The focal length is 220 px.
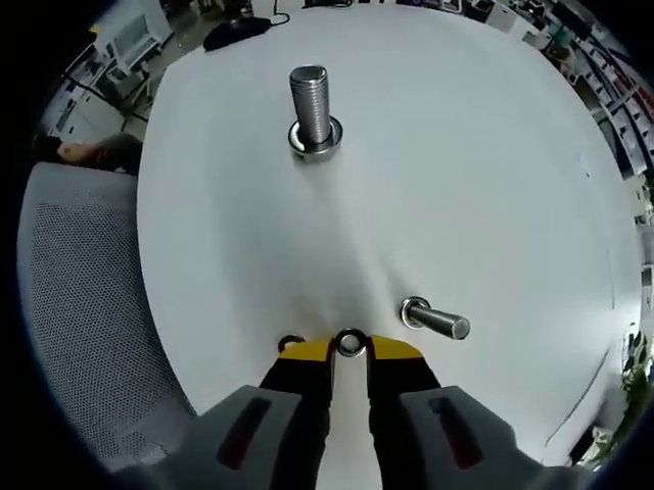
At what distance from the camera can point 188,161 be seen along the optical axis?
0.468 ft

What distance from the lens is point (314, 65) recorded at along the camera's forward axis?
0.08m

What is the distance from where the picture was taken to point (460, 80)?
170mm

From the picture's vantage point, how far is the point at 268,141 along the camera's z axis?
0.477 ft

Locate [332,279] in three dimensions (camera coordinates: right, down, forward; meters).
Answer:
(-0.006, 0.021, 0.129)

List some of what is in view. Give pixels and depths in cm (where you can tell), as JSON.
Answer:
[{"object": "small steel ring washer", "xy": [351, 342]}, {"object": "upright threaded stud", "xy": [313, 110], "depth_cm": 10.0}]

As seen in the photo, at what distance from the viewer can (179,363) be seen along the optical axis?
11.3cm

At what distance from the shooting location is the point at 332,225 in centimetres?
13.5

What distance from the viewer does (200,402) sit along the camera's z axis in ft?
0.35

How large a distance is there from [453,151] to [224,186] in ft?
0.59

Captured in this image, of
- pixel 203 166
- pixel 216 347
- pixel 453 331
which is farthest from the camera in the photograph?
pixel 203 166

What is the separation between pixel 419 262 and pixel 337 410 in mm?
115

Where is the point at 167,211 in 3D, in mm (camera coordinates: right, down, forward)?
(-146, -27, 134)

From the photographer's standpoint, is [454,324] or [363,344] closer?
[454,324]

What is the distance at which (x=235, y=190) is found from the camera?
0.453 ft

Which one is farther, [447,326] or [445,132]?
[445,132]

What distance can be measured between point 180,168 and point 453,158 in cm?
23.1

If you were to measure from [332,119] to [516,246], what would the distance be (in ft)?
0.57
